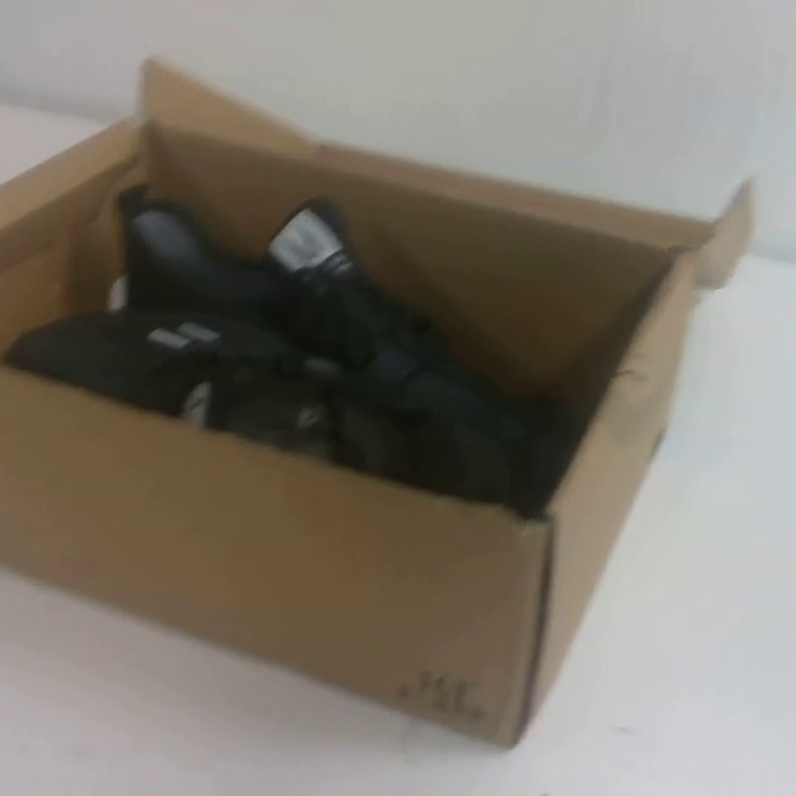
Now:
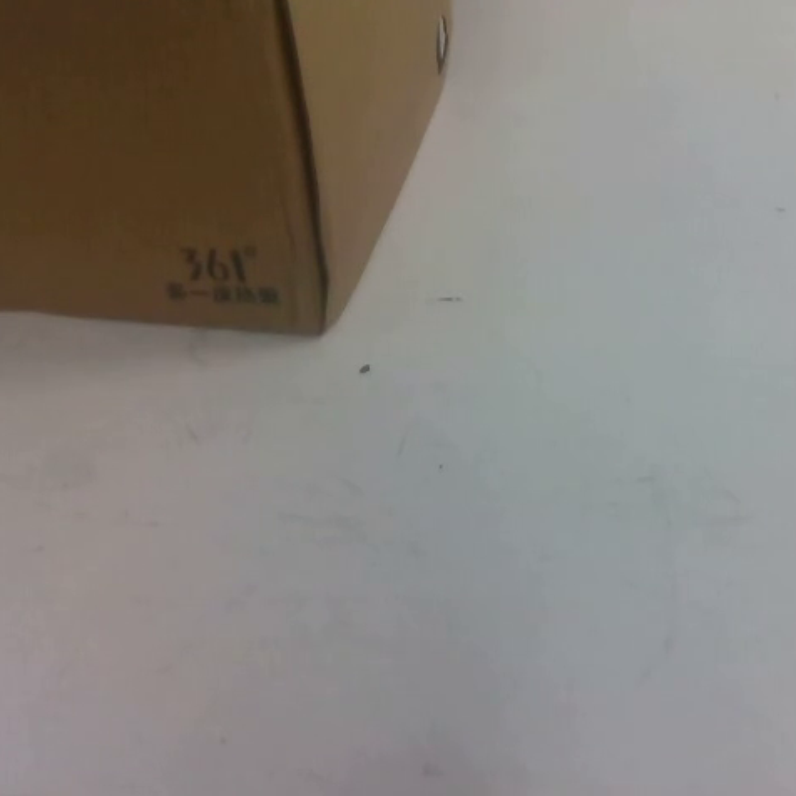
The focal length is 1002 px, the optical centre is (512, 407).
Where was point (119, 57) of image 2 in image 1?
[412, 551]
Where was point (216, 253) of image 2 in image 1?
[446, 679]
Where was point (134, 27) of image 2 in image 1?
[430, 539]
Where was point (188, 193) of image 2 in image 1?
[435, 637]
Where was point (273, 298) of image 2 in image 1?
[481, 716]
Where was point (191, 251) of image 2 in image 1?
[427, 673]
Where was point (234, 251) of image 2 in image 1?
[461, 682]
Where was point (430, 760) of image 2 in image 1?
out of view
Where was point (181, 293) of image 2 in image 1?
[409, 694]
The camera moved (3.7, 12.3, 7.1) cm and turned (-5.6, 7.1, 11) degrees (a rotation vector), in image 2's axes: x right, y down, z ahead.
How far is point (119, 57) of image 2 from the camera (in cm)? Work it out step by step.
In image 1: (412, 551)
Lens distortion: small
Corrected for the turn = (412, 551) rotated by (5.6, -7.1, -11) degrees = (307, 483)
Disparity in y = 483 - 57 = 426 px
Pixels from centre = 483 - 407 = 76 px
Depth = (focal length * move down - pixels from centre * move ahead) / disparity = (1002 * 12.3 - 76 * 7.1) / 426 = (12324.6 - 539.6) / 426 = 11785 / 426 = 27.7 cm
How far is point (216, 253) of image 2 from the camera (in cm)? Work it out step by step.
In image 1: (446, 679)
Lens distortion: small
Corrected for the turn = (446, 679) rotated by (5.6, -7.1, -11) degrees = (367, 599)
Disparity in y = 599 - 253 = 346 px
Pixels from centre = 599 - 407 = 192 px
Depth = (focal length * move down - pixels from centre * move ahead) / disparity = (1002 * 12.3 - 192 * 7.1) / 346 = (12324.6 - 1363.2) / 346 = 10961.4 / 346 = 31.7 cm
